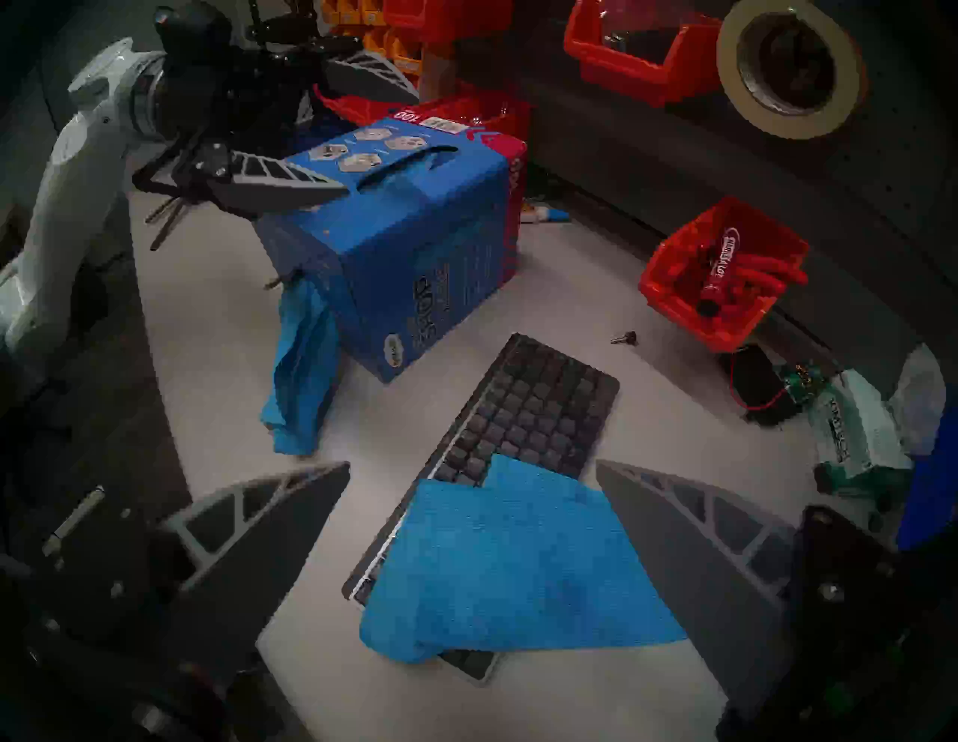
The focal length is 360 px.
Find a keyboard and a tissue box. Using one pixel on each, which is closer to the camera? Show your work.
Keyboard: pixel (540, 405), depth: about 36.1 cm
Tissue box: pixel (404, 253), depth: about 30.7 cm
Depths: 30.7 < 36.1
Closer to the camera: tissue box
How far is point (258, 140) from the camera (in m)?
0.219
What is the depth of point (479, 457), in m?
0.329
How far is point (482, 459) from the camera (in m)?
0.328
